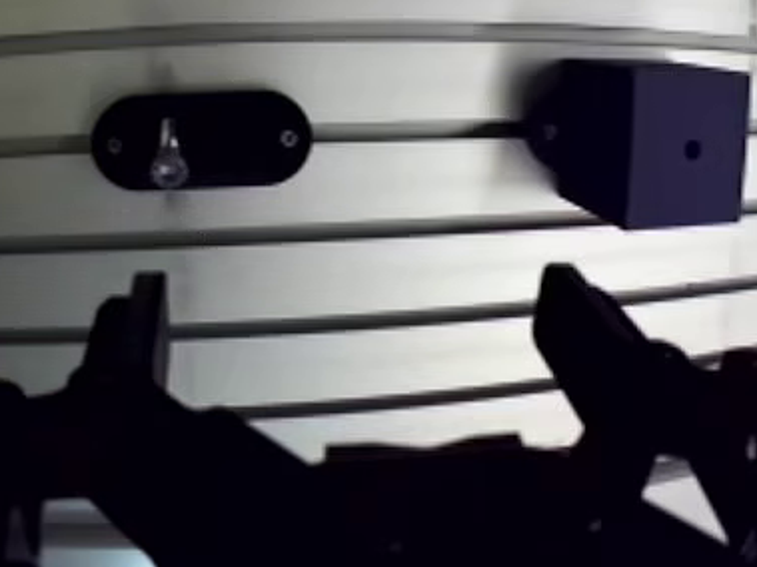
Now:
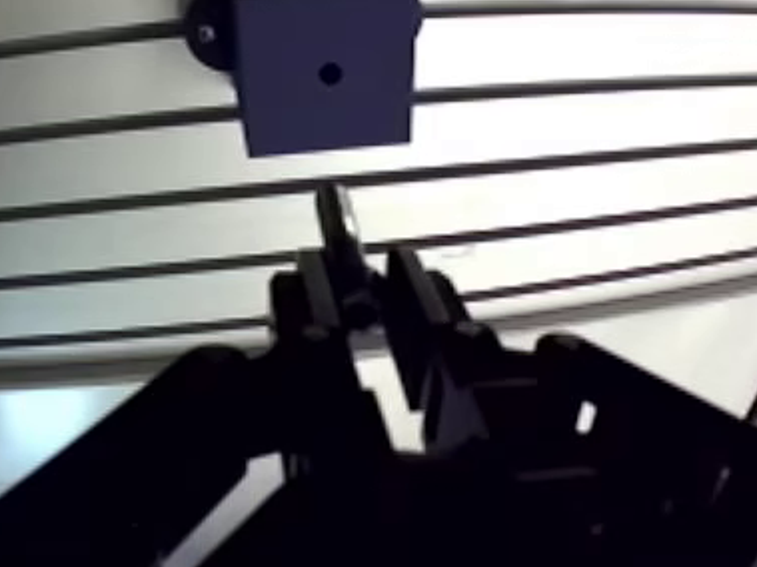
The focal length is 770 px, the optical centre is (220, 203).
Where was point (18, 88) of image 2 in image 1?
[358, 178]
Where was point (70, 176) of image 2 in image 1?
[391, 283]
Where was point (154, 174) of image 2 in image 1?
[473, 285]
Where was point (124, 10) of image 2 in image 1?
[470, 105]
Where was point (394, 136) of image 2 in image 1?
[730, 216]
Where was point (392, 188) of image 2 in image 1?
[671, 303]
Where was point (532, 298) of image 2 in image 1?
out of view
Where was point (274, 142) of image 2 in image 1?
[645, 216]
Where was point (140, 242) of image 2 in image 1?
[444, 363]
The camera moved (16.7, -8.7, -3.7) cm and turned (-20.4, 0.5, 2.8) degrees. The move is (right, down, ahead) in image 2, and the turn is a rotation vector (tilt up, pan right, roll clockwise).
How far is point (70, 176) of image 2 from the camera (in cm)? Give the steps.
Same point in image 1: (391, 283)
Lens distortion: small
Without the rotation = (391, 283) rotated by (20.4, -0.5, -2.8) degrees = (386, -4)
Parallax in x = 386 - 70 = 316 px
Pixels from centre = 386 - 220 = 166 px
Depth = (focal length * move right - pixels from centre * move ahead) / parallax = (770 * 16.7 - 166 * (-3.7)) / 316 = (12859 - (-614.2)) / 316 = 13473.2 / 316 = 42.6 cm
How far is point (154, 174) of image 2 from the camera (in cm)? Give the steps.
Same point in image 1: (473, 285)
Lens distortion: too large to triangulate
Estimated depth ≈ 42.3 cm
